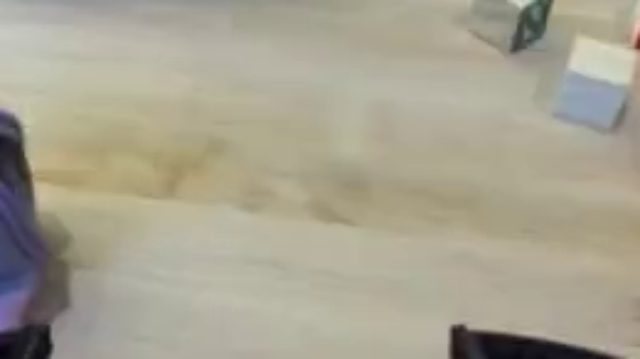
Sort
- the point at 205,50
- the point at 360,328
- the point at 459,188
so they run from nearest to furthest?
the point at 360,328 < the point at 459,188 < the point at 205,50

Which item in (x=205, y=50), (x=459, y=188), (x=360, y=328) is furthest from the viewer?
(x=205, y=50)

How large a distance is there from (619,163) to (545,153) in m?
0.04

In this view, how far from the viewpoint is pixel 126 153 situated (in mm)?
429

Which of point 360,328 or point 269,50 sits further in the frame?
point 269,50

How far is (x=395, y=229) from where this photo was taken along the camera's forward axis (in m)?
0.41

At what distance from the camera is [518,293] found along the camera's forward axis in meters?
0.39

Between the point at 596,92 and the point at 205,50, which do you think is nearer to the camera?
the point at 596,92

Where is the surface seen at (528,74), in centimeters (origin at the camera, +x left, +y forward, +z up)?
(-10.9, 49.4, 5.4)

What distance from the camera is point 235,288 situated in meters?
0.38

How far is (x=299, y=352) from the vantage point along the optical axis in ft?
1.18

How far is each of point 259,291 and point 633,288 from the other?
6.32 inches

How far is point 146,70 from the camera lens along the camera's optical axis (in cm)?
47.3

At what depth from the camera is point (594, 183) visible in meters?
0.44

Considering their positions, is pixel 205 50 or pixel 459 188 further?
pixel 205 50

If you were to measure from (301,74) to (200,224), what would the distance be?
11.7 cm

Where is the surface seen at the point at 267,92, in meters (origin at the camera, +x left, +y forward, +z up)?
(0.028, 0.468, 0.044)

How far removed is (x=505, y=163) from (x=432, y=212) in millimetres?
51

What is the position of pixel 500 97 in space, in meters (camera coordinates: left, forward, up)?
(-0.092, 0.480, 0.042)

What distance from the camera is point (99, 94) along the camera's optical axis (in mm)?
456

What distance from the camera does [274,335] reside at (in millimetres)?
363

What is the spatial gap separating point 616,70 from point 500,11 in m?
0.07
